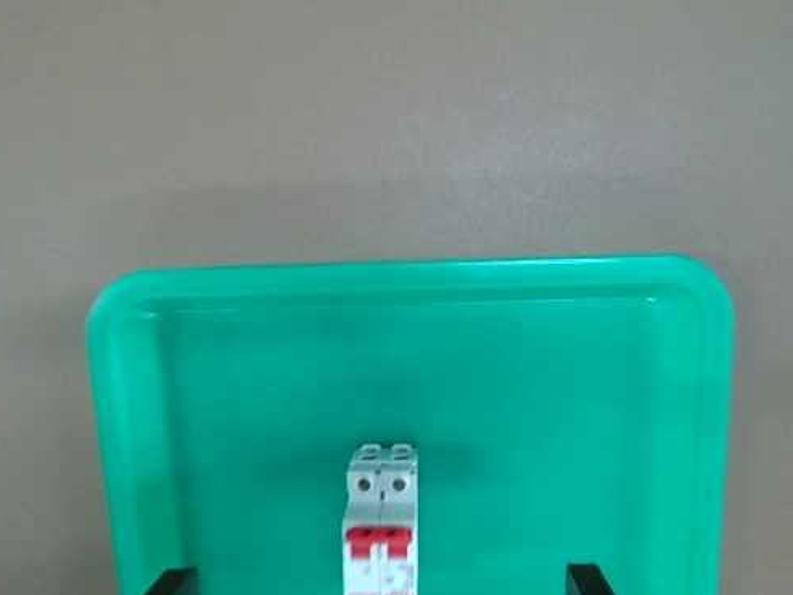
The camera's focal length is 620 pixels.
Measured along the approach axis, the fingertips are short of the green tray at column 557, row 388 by 18.4 cm.
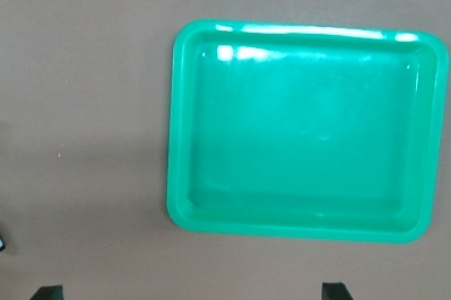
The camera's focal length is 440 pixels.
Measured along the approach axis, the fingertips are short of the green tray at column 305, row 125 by 40.1 cm.
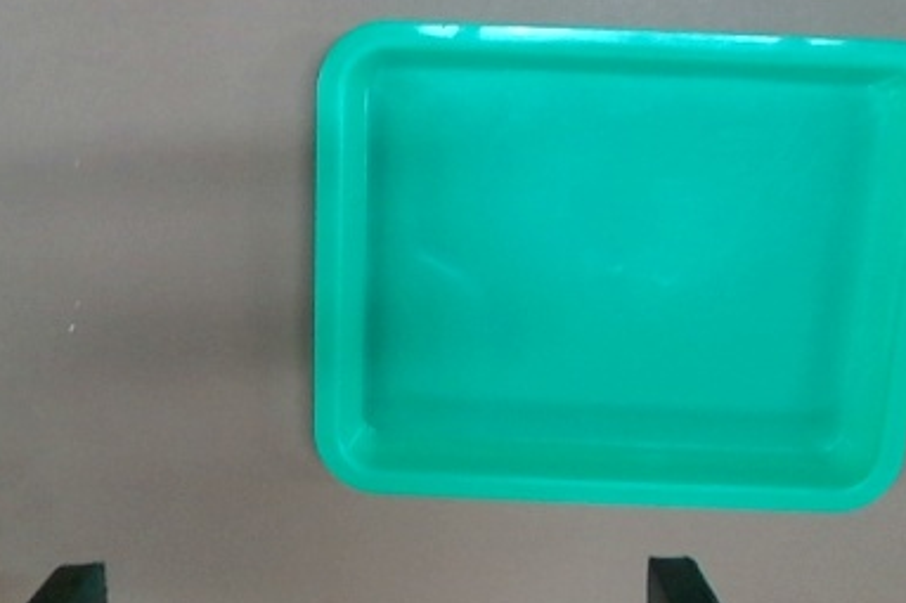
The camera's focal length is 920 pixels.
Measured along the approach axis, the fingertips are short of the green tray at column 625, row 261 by 35.6 cm.
